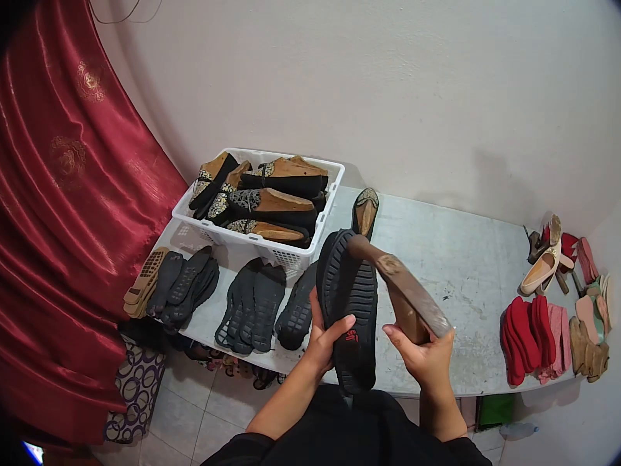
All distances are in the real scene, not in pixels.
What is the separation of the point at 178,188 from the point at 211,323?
0.670 metres

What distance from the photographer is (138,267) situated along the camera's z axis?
78.2 cm

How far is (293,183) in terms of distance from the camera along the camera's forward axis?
0.642 meters

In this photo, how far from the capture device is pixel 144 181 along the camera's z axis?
792 mm

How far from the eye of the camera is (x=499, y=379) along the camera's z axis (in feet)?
1.423

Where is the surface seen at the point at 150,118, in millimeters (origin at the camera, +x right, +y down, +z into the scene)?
(-701, -484, 773)

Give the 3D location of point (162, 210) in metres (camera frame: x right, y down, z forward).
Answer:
(-0.633, -0.093, 0.879)

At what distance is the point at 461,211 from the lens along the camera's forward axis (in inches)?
31.74

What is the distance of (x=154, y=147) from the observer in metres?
0.827

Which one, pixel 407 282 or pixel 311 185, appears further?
pixel 311 185

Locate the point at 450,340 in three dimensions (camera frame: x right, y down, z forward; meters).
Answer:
(0.153, 0.121, 0.212)

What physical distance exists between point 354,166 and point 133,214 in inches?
34.47

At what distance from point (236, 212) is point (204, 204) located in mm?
104

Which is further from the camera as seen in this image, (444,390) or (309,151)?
(309,151)

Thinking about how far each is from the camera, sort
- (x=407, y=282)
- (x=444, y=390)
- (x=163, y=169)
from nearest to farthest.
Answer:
1. (x=407, y=282)
2. (x=444, y=390)
3. (x=163, y=169)

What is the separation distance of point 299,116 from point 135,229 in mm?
761

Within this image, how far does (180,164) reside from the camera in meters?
0.961

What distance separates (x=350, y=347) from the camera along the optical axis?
30.4cm

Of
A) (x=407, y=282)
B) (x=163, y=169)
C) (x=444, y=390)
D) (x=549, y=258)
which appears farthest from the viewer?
(x=163, y=169)

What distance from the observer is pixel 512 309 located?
0.511 metres

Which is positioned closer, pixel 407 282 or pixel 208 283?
pixel 407 282

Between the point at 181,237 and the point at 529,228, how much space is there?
1.424m

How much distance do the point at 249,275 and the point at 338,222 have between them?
0.343 metres
